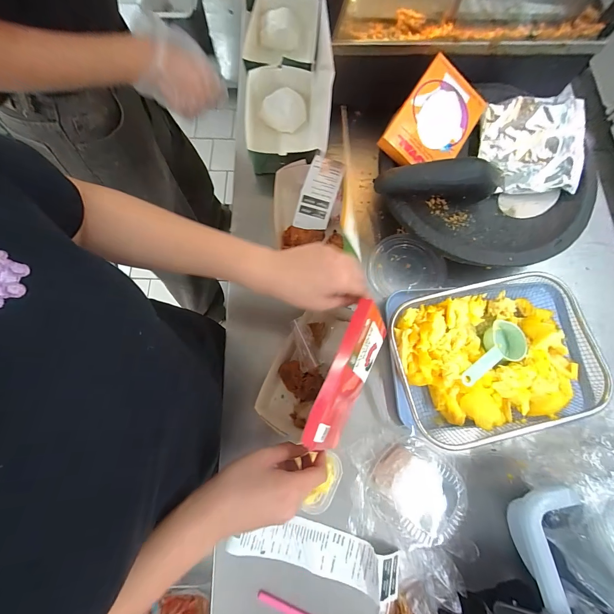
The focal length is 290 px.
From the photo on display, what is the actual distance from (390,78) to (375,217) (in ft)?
0.780

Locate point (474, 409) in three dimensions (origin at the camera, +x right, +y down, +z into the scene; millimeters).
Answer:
(243, 149, 425)

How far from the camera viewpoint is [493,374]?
17.17 inches

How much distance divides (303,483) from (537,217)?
53.5cm

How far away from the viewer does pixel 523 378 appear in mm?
425

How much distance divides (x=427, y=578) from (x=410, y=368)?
0.278 metres

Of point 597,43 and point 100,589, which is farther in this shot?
point 597,43

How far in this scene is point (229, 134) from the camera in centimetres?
153.6

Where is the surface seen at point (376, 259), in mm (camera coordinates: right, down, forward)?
(123, -85, 520)

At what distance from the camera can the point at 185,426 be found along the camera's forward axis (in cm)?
31.2

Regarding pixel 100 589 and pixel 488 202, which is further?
pixel 488 202

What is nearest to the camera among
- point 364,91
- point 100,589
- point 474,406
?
point 100,589

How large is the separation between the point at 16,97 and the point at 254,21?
47.5 centimetres

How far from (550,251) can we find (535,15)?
0.384m

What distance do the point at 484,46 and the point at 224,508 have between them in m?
0.746

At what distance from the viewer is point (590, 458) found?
1.167 feet

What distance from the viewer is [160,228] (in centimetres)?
30.9

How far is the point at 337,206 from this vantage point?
0.498m

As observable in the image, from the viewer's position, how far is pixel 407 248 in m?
0.516

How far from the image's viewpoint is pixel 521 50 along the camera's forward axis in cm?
48.6

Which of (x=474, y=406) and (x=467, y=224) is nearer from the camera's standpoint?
(x=474, y=406)

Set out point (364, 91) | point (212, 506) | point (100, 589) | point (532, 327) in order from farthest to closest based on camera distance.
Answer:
point (364, 91)
point (532, 327)
point (212, 506)
point (100, 589)

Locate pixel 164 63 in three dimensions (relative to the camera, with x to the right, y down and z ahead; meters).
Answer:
(-0.198, -0.338, 0.407)
